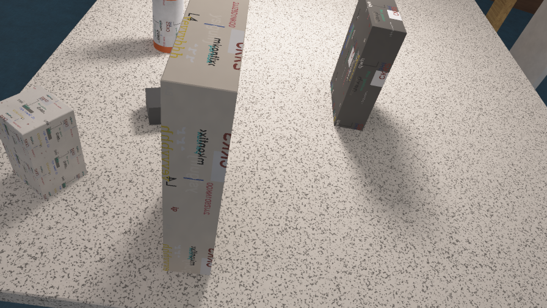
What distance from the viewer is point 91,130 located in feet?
2.238

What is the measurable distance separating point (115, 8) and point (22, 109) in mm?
542

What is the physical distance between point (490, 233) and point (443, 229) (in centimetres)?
8.7

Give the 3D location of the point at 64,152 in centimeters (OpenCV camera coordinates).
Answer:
(-28.7, -0.2, 55.6)

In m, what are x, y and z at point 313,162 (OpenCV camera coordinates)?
(0.072, 0.015, 0.727)

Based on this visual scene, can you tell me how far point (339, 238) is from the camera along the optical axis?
622mm

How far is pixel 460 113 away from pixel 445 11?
1.868ft

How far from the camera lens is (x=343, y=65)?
812 mm

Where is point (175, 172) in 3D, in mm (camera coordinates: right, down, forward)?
(-96, 18, 396)

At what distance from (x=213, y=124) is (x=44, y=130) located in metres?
0.283

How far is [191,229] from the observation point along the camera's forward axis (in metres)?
0.465

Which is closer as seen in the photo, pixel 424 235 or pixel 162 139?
pixel 162 139

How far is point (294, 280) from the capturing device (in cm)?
55.9

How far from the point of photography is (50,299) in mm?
488

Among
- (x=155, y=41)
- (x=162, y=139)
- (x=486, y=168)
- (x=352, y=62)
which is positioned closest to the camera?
(x=162, y=139)

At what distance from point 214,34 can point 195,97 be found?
0.273ft

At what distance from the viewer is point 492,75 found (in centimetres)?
108.0

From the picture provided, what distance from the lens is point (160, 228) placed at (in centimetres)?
57.7

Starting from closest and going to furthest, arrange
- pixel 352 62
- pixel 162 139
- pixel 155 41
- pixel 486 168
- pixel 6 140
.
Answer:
pixel 162 139
pixel 6 140
pixel 352 62
pixel 486 168
pixel 155 41

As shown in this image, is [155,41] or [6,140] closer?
[6,140]

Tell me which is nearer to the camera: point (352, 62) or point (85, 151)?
point (85, 151)

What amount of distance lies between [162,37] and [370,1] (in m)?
0.426

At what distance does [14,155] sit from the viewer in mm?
549
